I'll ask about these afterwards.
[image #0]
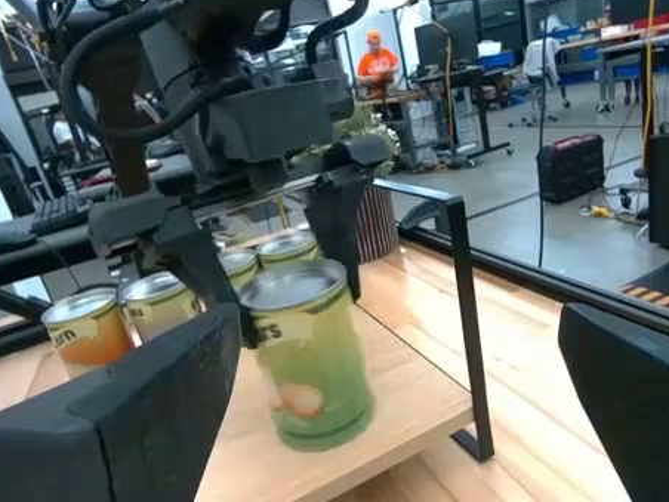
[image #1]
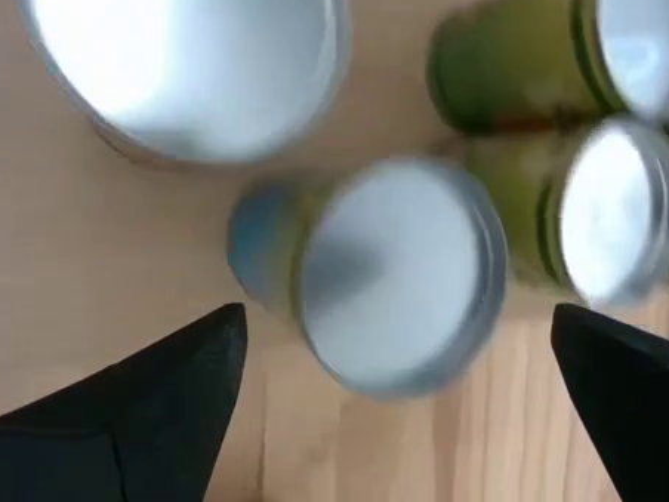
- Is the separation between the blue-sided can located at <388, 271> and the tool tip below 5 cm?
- Yes.
